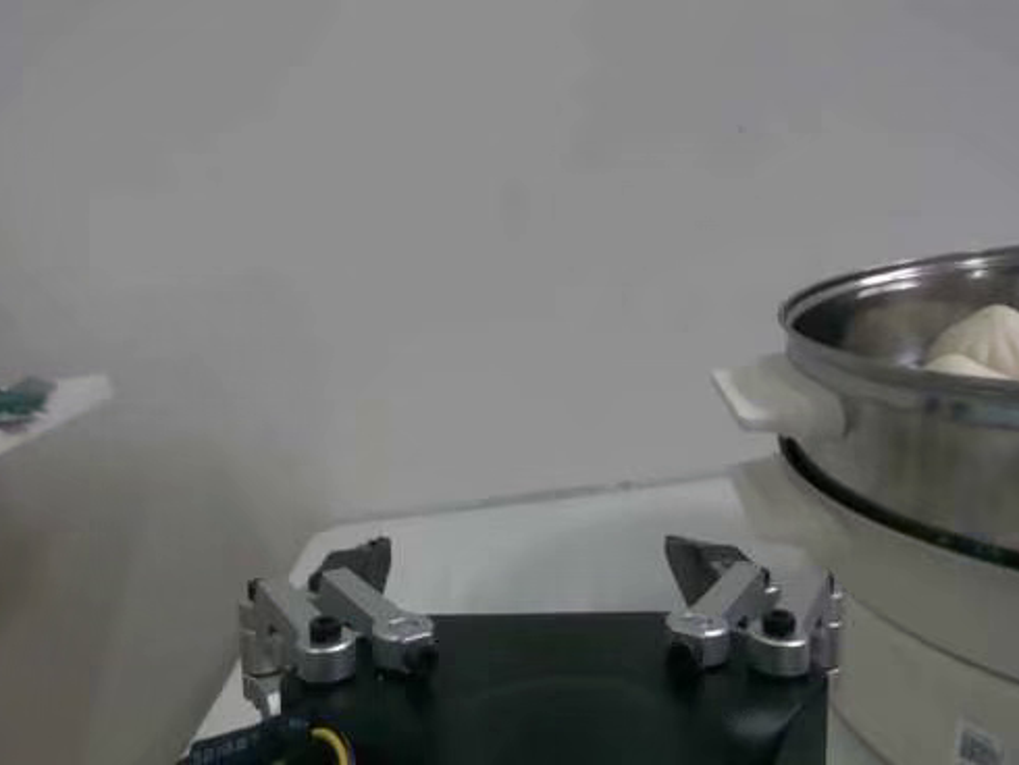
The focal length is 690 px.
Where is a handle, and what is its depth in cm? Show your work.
Position in the image: (776, 400)
Edge pixels: (722, 396), (837, 396)
Size in pixels = 837 - 722 = 115 px
Actual size ≈ 5.4 cm
Distance = focal length * actual size / size in pixels = 690 * 5.4 / 115 = 32.4 cm
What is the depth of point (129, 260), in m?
0.642
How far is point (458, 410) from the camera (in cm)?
67.4
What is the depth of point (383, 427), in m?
0.683
